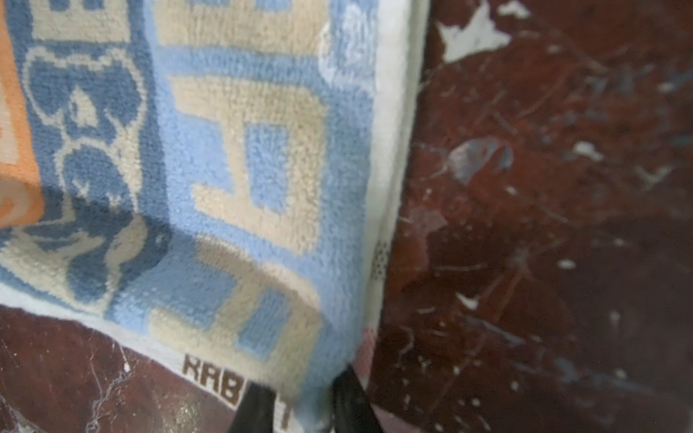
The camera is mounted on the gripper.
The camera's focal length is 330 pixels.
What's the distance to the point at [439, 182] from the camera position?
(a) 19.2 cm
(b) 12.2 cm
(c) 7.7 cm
c
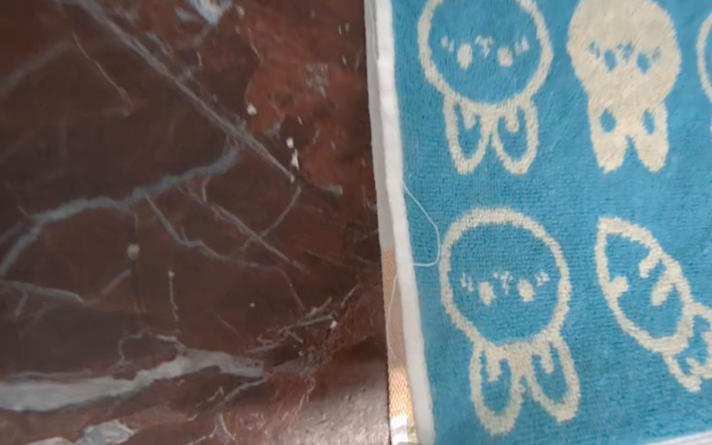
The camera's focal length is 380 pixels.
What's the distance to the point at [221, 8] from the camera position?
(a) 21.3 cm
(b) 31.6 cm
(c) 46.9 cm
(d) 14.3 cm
d
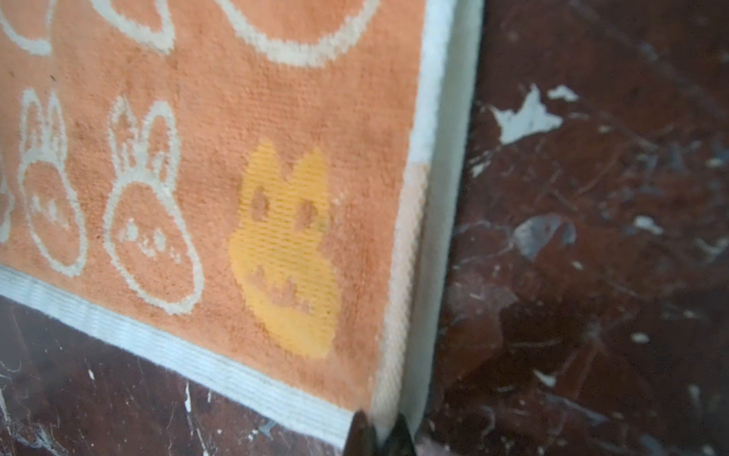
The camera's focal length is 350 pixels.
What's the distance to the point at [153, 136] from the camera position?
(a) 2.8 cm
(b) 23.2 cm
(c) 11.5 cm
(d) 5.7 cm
c
